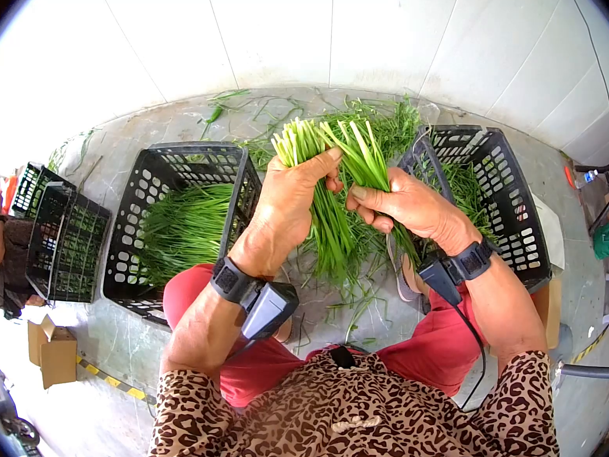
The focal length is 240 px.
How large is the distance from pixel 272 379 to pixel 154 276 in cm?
51.3

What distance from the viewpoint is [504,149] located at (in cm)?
50.4

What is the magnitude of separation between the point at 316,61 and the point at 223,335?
938 millimetres

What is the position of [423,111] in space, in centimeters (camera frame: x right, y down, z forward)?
(51.2, -51.3, 86.2)

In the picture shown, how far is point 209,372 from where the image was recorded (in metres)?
0.23

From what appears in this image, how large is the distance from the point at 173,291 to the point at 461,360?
1.394 ft

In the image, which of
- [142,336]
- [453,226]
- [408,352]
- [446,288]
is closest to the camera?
[453,226]

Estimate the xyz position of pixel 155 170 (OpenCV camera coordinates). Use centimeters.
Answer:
(-45.7, -18.0, 62.1)

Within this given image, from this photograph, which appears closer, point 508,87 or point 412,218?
point 412,218

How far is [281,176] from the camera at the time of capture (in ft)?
0.73

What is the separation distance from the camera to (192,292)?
28.0 cm

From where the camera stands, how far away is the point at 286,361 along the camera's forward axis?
370 mm

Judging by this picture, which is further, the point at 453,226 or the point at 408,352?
the point at 408,352

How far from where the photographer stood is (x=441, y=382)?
10.59 inches

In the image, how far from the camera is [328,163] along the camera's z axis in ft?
0.76

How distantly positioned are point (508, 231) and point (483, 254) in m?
0.56

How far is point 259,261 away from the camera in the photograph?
0.23 m

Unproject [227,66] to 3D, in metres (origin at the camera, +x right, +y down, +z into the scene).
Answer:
(-0.311, -0.650, 0.766)

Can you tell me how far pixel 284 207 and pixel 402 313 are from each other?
1.936ft

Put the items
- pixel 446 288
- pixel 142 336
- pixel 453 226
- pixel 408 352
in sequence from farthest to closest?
pixel 142 336 > pixel 408 352 > pixel 446 288 > pixel 453 226

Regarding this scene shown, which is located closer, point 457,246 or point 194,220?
point 457,246

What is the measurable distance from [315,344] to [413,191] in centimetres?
55.7

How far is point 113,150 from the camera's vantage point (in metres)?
0.86
